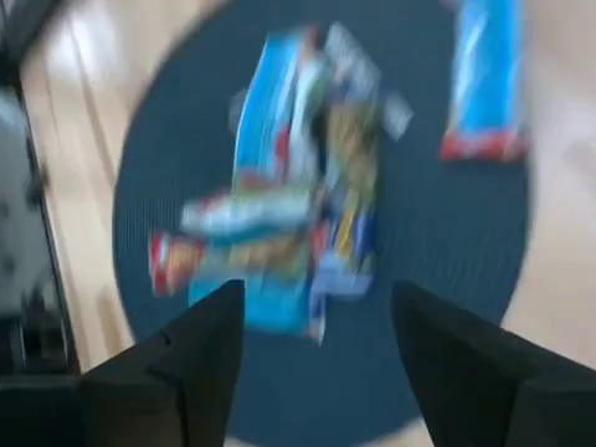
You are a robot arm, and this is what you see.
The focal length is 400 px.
Is the spot at pixel <203, 291> farther from the camera than the spot at pixel <99, 278>?
Answer: No
If I'm looking through this camera, how far away is the spot at pixel <114, 203>? Report lengths in centimeters.
Answer: ~42.0 centimetres
Depth reading at the spot at pixel <236, 419>? Report lengths in centimeters.
Answer: ~30.6 centimetres
Need depth of the spot at pixel <209, 124> from the camera. Report lengths in centimeters.
Answer: ~35.5 centimetres
Could you estimate how far the spot at pixel <58, 430> is from the camera? Report lengths in centimeters.
Answer: ~3.5 centimetres
Tell me the distance from the viewpoint to the spot at pixel <538, 71>. Report lengths in centimeters.
Answer: ~22.7 centimetres
